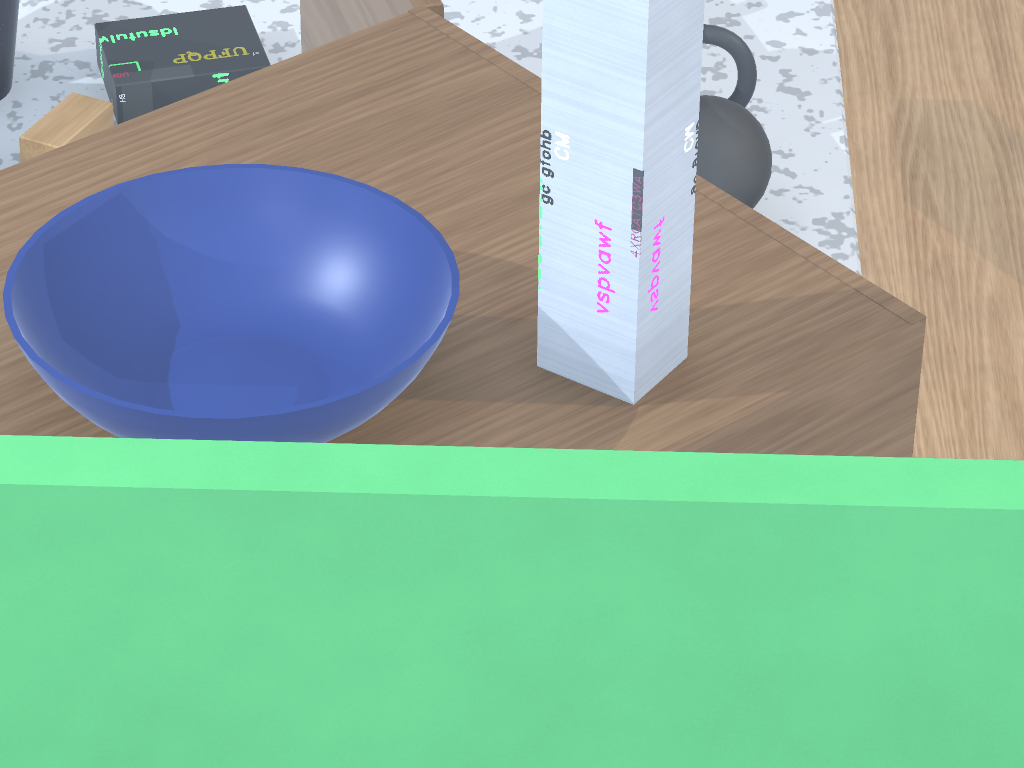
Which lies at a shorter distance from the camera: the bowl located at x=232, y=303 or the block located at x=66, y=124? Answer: The bowl
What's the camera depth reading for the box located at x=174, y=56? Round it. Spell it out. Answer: One hundred seventy-four centimetres
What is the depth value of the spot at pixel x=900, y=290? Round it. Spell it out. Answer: Three hundred twenty-six centimetres
